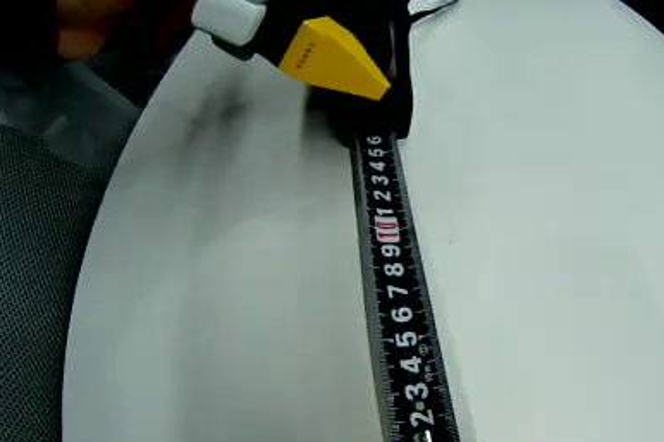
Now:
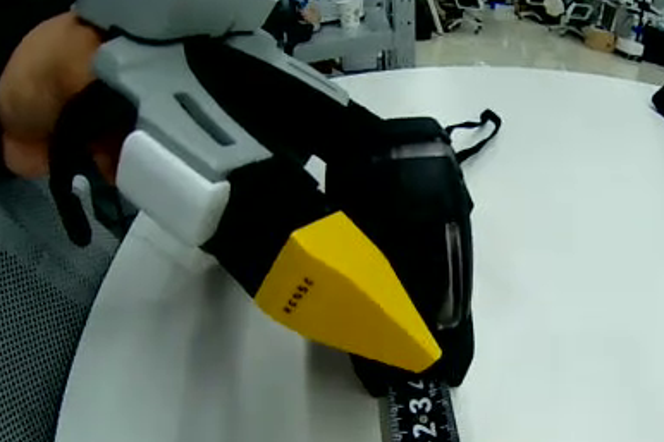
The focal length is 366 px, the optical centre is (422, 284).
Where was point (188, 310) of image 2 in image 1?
[207, 130]
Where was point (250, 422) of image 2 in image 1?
[253, 179]
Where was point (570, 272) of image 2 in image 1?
[501, 83]
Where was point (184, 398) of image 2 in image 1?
[203, 179]
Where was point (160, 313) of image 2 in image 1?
[184, 138]
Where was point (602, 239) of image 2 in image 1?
[534, 67]
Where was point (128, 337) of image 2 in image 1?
[156, 160]
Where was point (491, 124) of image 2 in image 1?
out of view
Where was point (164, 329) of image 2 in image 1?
[187, 145]
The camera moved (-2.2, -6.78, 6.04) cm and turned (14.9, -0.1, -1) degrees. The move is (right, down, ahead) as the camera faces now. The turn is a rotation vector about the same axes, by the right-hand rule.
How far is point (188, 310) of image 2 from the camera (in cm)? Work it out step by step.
Same point in image 1: (207, 130)
Lens distortion: too large to triangulate
Depth ~ 16.8 cm
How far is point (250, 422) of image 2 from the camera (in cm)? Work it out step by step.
Same point in image 1: (253, 179)
Lens distortion: too large to triangulate
Depth ~ 13.1 cm
